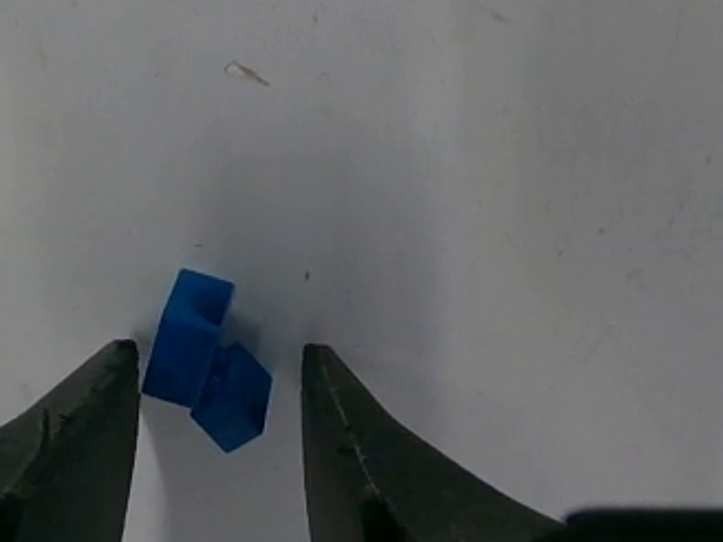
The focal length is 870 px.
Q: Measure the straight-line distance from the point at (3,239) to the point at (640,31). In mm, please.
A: 103 mm.
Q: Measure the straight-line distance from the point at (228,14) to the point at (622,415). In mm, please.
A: 94 mm.
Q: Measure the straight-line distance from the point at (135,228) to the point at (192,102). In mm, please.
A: 24 mm.
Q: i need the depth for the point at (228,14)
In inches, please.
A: 5 in.
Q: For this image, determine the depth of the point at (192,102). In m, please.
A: 0.13 m.
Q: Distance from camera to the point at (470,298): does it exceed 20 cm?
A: No.
